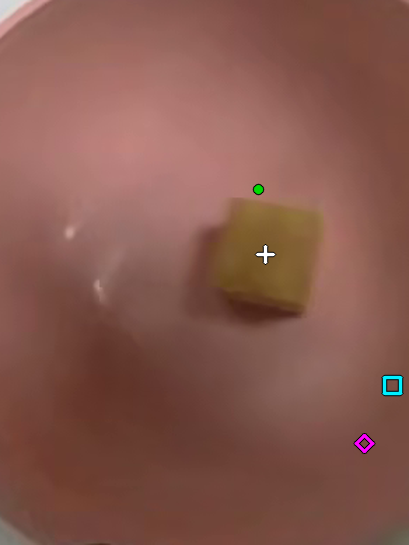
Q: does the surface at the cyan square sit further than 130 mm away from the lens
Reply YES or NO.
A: YES
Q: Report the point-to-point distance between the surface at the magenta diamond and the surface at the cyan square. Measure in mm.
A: The surface at the magenta diamond and the surface at the cyan square are 18 mm apart.
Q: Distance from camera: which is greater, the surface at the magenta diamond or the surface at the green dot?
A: Between the surface at the magenta diamond and the surface at the green dot, the greater distance from the camera belongs to the surface at the green dot.
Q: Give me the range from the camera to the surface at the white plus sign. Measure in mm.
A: Measured from the camera, the surface at the white plus sign is 253 mm away.
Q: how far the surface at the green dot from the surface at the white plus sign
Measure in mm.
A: Between the surface at the green dot and the surface at the white plus sign, the distance is 34 mm.
